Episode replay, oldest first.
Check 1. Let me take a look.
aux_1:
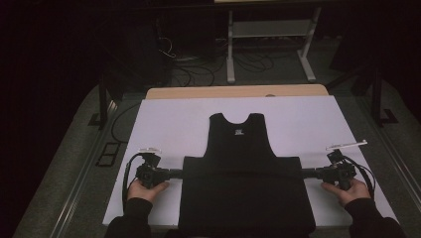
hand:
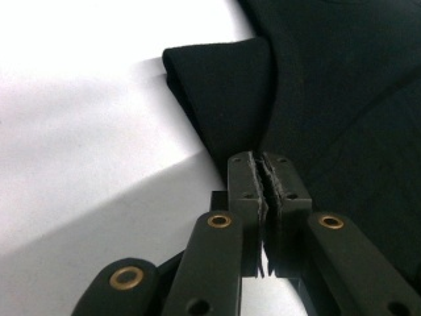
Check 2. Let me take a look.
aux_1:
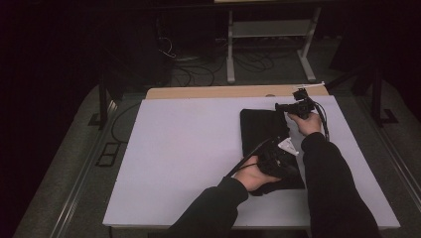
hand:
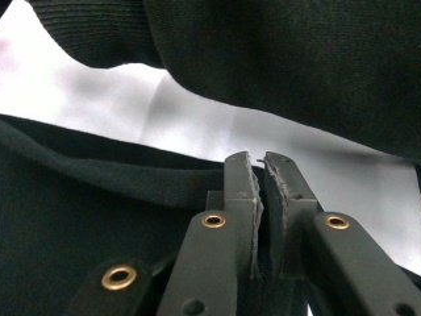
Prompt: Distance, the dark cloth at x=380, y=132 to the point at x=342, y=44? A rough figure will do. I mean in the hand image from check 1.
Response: 0.07 meters.

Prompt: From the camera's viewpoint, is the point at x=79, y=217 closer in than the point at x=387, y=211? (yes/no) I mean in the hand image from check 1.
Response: Yes.

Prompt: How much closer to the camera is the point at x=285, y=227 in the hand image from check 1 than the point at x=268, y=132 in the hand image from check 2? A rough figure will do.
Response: 0.12 meters.

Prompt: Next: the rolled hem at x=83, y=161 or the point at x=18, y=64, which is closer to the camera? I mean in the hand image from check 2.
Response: The rolled hem at x=83, y=161.

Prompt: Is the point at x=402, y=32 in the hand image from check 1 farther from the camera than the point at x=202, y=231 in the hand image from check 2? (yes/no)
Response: Yes.

